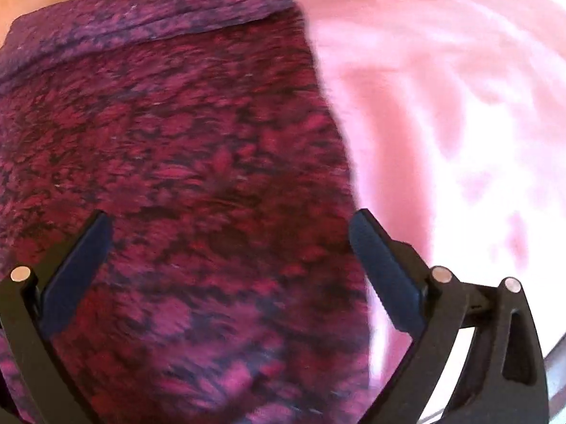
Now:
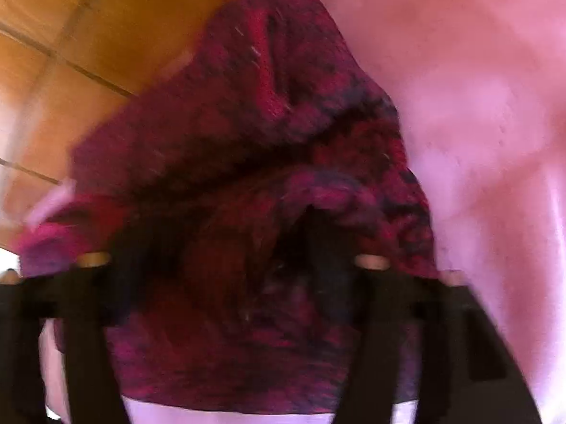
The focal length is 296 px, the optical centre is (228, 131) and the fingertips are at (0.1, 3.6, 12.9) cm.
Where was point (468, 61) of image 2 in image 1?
[363, 25]
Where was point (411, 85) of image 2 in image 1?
[321, 25]
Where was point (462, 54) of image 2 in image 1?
[360, 23]
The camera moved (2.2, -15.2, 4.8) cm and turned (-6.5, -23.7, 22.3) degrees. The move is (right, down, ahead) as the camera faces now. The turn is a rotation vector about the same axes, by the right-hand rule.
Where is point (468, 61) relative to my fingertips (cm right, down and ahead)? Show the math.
In image 1: (363, 25)
Lens distortion: too large to triangulate
Estimated depth ≈ 13.3 cm
Right of the camera ≈ 14.8 cm
Down from the camera ≈ -4.3 cm
From the fingertips = (right, down, depth) − fingertips = (14.8, -4.3, 13.3) − (0.1, 3.6, 12.9) = (14.7, -7.9, 0.4) cm
If I closed now, would that point be between the fingertips? no
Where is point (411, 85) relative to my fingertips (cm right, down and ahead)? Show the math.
In image 1: (321, 25)
Lens distortion: too large to triangulate
Estimated depth ≈ 16.0 cm
Right of the camera ≈ 11.7 cm
Down from the camera ≈ -2.9 cm
From the fingertips = (right, down, depth) − fingertips = (11.7, -2.9, 16.0) − (0.1, 3.6, 12.9) = (11.6, -6.5, 3.1) cm
If I closed now, would that point be between the fingertips? no
